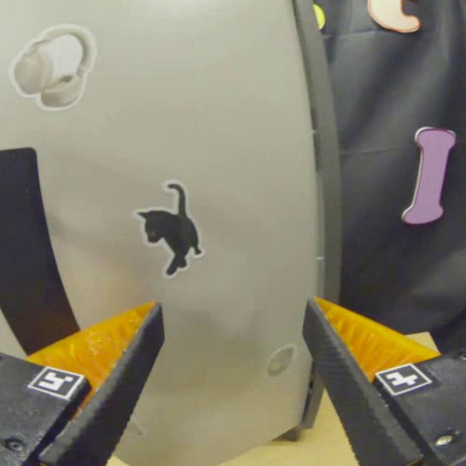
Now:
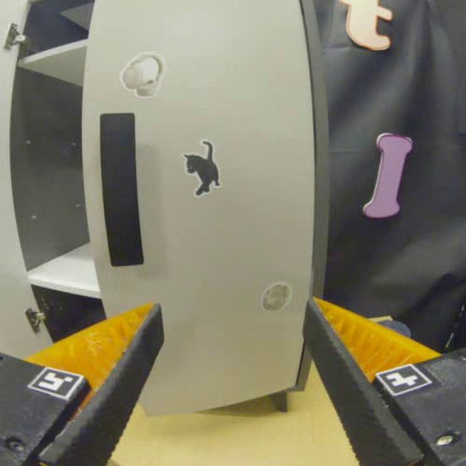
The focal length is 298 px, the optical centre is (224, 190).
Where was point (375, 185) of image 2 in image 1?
[415, 187]
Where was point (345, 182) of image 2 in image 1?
[380, 185]
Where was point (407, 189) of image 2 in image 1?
[451, 190]
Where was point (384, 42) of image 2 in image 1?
[412, 23]
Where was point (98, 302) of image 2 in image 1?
hidden
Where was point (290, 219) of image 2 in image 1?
[287, 270]
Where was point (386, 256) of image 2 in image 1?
[427, 266]
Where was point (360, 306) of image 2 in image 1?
[389, 318]
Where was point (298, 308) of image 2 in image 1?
[301, 365]
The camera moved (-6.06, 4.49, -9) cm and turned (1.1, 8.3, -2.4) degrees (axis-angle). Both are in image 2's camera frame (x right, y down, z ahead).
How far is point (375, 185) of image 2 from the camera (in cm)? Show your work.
In image 1: (415, 187)
Lens distortion: too large to triangulate
Depth ≈ 87.4 cm
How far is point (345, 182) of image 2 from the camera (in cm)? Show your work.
In image 1: (380, 185)
Lens distortion: too large to triangulate
Depth ≈ 89.0 cm
